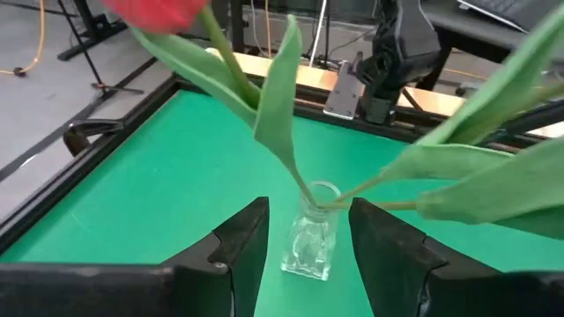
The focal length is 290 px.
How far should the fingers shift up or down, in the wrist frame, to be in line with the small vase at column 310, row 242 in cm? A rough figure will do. 11 centimetres down
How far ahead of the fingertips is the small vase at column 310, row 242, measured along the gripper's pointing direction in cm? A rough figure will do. 14 centimetres
